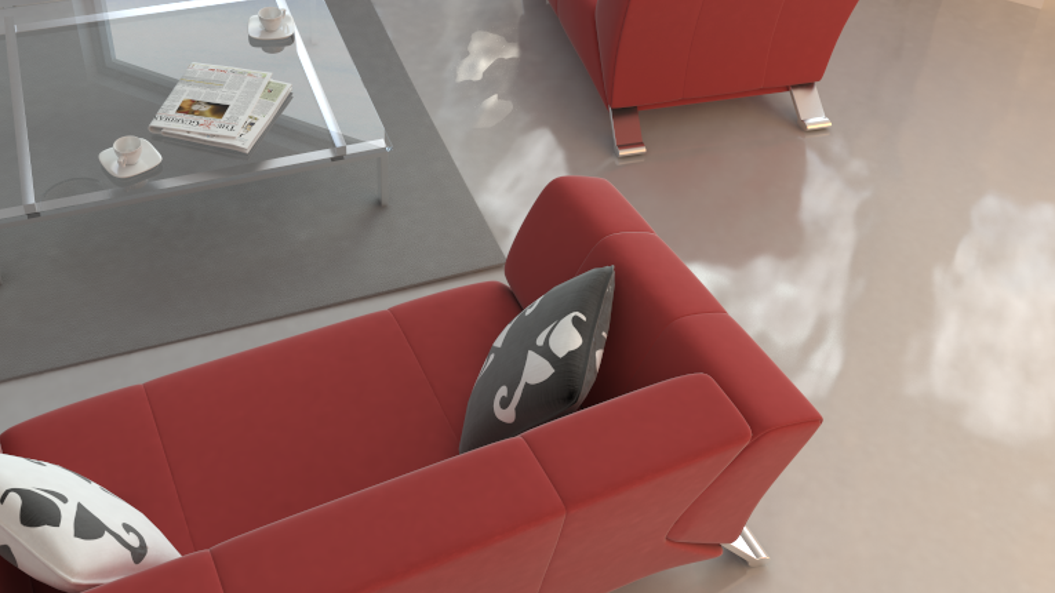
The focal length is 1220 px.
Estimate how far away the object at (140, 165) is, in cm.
350.7
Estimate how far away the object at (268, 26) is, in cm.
409.5
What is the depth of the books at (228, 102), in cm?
374.9
